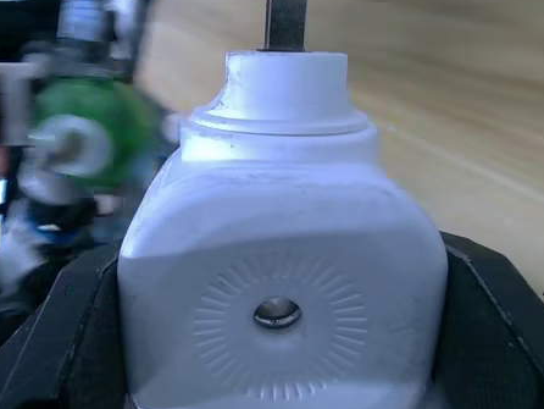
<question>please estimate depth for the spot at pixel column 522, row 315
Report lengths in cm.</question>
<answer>6.7cm.</answer>
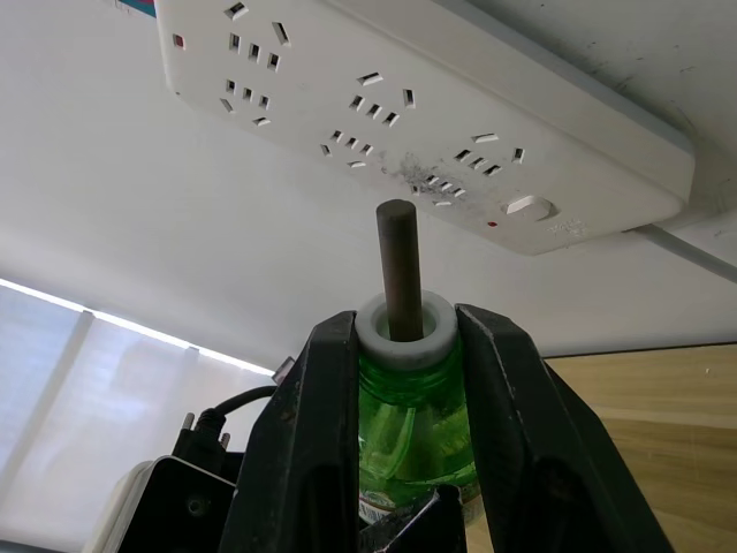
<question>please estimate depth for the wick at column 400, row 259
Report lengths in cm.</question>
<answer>8.7cm.</answer>
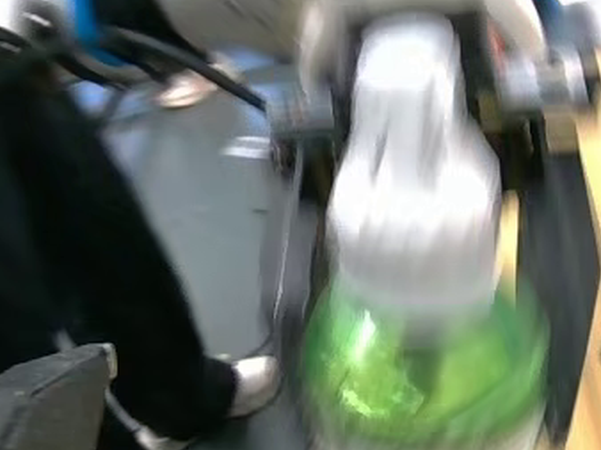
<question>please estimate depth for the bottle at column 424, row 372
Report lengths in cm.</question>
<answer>12.1cm.</answer>
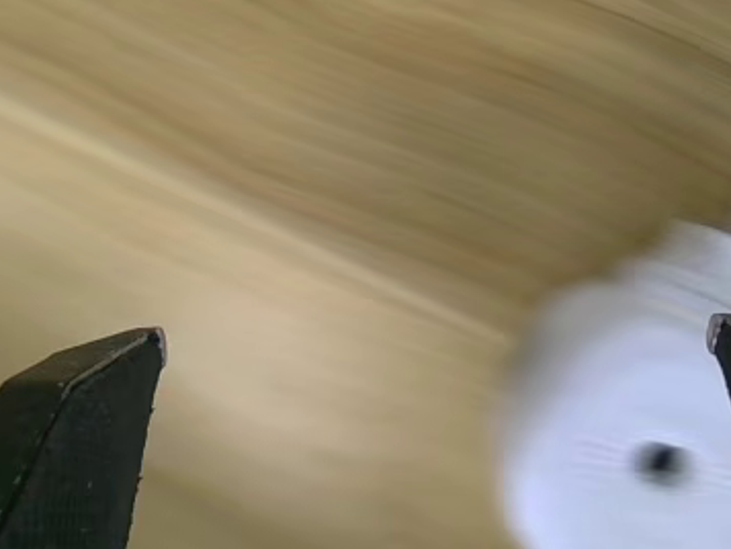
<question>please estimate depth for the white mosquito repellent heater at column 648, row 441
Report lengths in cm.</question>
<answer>14.2cm.</answer>
